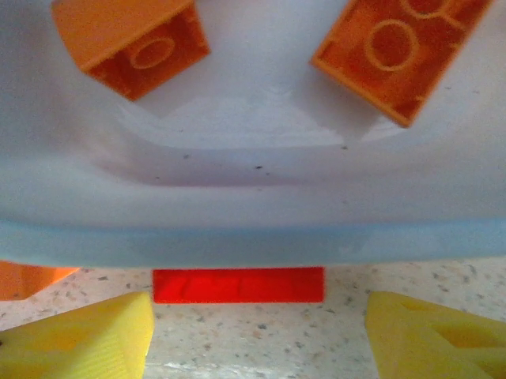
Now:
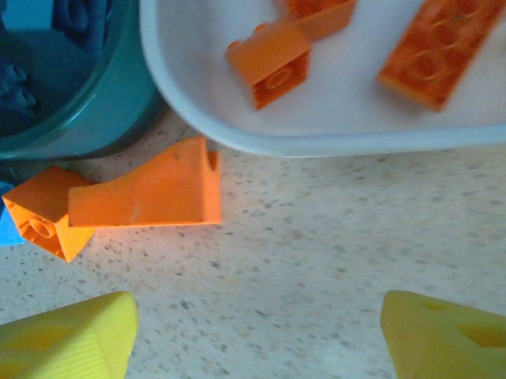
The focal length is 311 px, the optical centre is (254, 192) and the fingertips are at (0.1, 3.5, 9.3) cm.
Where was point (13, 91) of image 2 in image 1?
out of view
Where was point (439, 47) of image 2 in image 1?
[412, 17]
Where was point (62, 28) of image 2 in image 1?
out of view
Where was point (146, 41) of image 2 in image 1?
out of view
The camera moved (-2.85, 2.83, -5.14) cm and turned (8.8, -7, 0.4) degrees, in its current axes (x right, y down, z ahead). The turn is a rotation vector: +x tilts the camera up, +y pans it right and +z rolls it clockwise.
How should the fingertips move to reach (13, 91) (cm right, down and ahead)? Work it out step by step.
Match in image 1: out of view, so can't triangulate
Estimated depth ≈ 16.2 cm
Right of the camera ≈ -12.8 cm
Down from the camera ≈ -5.4 cm
From the fingertips = (right, down, depth) − fingertips = (-12.8, -5.4, 16.2) − (0.1, 3.5, 9.3) = (-12.9, -8.9, 6.9) cm
Is that point where the fingertips would close? no
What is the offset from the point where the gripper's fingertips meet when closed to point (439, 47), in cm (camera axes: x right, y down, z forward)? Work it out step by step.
Match in image 1: (412, 17)
Lens distortion: small
Corrected for the turn = (412, 17) rotated by (-8.8, 7, -0.4) degrees = (448, 65)
Shift in y = 65 − 47 = 18 px
Pixels from centre = 65 − 192 = -127 px
Depth = (focal length × move down − pixels from centre × move ahead) / shift = (311 × 2.83 − (-127) × (-5.14)) / 18 = (880.13 − 652.78) / 18 = 227.35 / 18 = 12.6 cm
Right of the camera ≈ 7.6 cm
Down from the camera ≈ -6.0 cm
From the fingertips = (right, down, depth) − fingertips = (7.6, -6.0, 12.6) − (0.1, 3.5, 9.3) = (7.5, -9.5, 3.3) cm
Is that point where the fingertips would close? no
